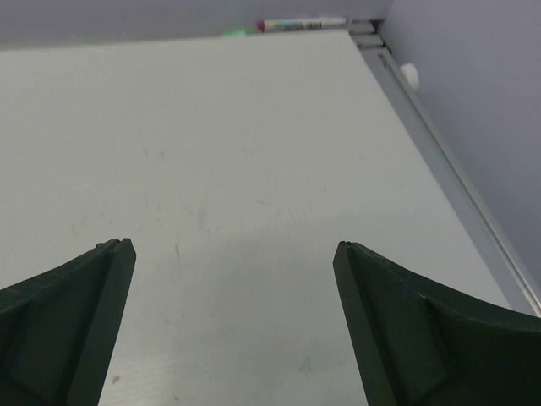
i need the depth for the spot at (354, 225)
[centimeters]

about 33.1 cm

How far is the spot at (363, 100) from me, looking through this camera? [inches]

about 16.7 in

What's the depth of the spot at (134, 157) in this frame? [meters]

about 0.333 m

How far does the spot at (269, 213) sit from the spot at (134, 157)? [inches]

about 5.3 in

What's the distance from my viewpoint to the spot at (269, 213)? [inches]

about 12.7 in

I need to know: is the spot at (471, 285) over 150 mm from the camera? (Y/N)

Y

